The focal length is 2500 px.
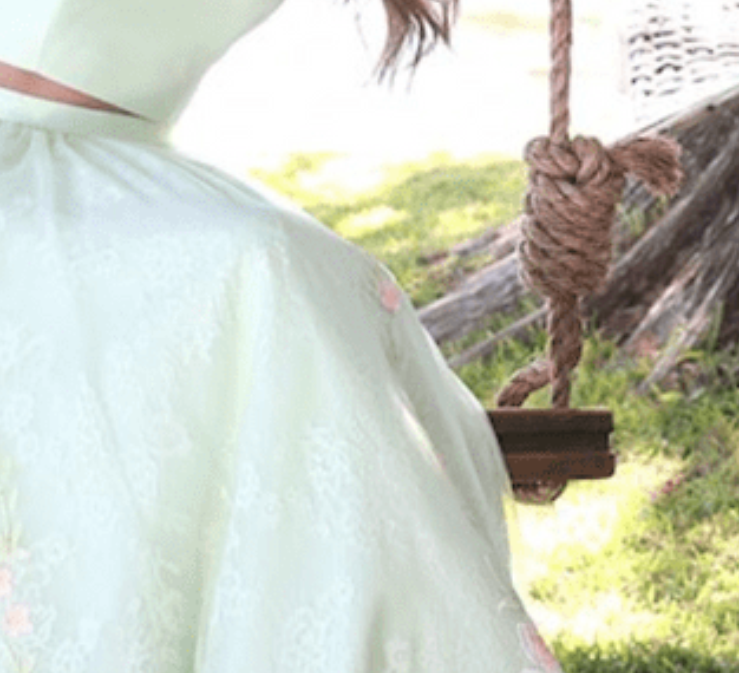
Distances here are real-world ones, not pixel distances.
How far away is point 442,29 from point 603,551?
1.37 m

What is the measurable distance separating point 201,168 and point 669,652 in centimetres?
138

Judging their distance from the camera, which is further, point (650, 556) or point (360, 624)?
point (650, 556)

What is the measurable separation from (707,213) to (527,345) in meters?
0.31

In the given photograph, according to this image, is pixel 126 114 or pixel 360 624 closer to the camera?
pixel 360 624

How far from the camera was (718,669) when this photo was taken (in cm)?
279

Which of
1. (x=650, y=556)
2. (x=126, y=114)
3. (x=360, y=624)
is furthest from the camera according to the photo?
(x=650, y=556)

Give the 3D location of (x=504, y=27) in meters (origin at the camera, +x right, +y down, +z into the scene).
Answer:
(0.34, -0.78, 6.30)

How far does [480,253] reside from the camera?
4.17m

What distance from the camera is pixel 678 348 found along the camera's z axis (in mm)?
3460

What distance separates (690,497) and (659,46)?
0.88 m

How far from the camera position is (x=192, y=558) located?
1.49 metres

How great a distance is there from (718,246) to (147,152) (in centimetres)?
194

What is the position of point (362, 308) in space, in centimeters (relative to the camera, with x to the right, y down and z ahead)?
(0, -2, 154)

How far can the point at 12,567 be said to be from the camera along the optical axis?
147 cm

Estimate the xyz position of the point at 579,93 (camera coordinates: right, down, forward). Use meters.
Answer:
(0.46, -0.53, 5.46)

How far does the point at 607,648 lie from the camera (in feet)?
9.36

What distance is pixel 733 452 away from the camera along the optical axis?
326 centimetres

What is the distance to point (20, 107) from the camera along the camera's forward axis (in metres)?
1.66

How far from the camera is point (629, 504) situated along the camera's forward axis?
3.20m

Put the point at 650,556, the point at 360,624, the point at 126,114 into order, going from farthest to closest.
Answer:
the point at 650,556 > the point at 126,114 > the point at 360,624

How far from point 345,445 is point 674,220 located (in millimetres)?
2172

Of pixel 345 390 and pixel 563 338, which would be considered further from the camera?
pixel 563 338
